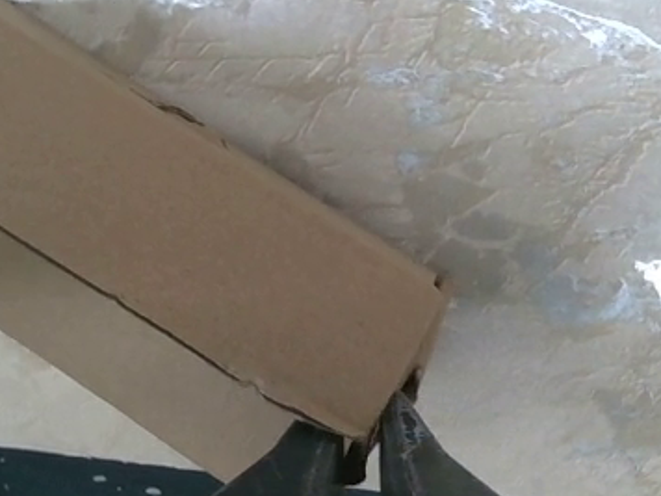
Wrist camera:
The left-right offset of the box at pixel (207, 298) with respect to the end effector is 28 mm left.
